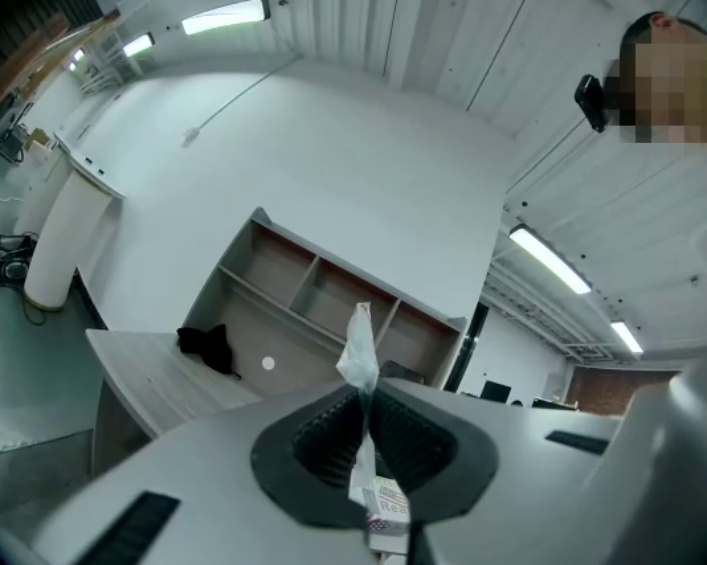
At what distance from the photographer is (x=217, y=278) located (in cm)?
66.9

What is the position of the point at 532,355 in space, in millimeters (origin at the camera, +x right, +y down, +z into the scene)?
(3778, 1585, 3204)

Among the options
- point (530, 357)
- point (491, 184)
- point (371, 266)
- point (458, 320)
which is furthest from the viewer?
point (530, 357)

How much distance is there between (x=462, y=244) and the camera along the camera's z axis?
846mm

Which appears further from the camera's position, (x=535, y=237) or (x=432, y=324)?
(x=535, y=237)

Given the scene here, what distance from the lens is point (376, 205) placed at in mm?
867

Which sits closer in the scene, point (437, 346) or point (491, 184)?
point (437, 346)

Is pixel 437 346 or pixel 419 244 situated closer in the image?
pixel 437 346

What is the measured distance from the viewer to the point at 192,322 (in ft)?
2.04

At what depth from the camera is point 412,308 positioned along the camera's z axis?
685mm

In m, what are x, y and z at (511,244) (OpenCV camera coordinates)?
(1.848, -0.445, 1.926)

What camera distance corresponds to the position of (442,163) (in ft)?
3.12

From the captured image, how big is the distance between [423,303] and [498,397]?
9.697 ft

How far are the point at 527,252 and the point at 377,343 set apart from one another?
2.50 m

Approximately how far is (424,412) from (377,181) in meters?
0.99

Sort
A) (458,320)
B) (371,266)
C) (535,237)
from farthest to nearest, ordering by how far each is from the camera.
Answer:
(535,237)
(371,266)
(458,320)

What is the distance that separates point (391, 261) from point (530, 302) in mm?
3492

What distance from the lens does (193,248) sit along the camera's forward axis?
79.4 centimetres

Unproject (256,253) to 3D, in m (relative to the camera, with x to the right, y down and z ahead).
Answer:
(-0.405, -0.119, 0.785)

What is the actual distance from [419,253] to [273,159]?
0.88 m

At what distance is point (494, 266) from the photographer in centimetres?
236.6

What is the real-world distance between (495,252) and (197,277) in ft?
9.51

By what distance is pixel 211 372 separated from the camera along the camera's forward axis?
1.940ft
